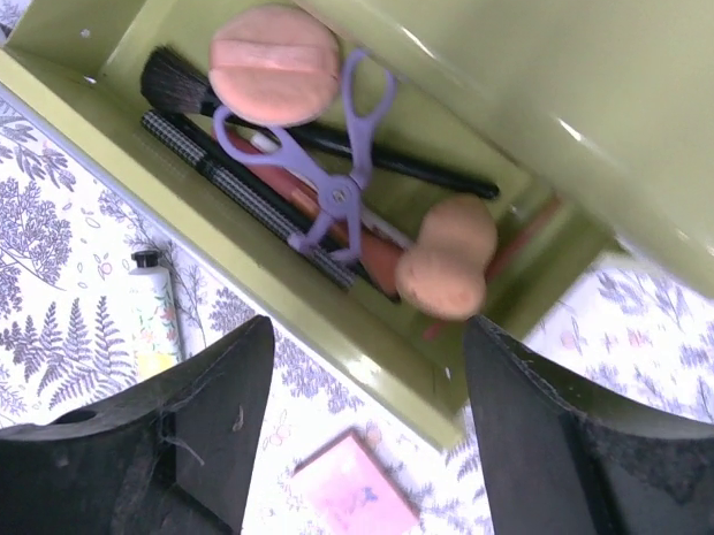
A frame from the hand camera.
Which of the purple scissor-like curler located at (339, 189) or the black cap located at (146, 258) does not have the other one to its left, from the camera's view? The black cap
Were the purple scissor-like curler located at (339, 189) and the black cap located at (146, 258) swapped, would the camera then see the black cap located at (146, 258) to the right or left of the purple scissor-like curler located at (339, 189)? Right
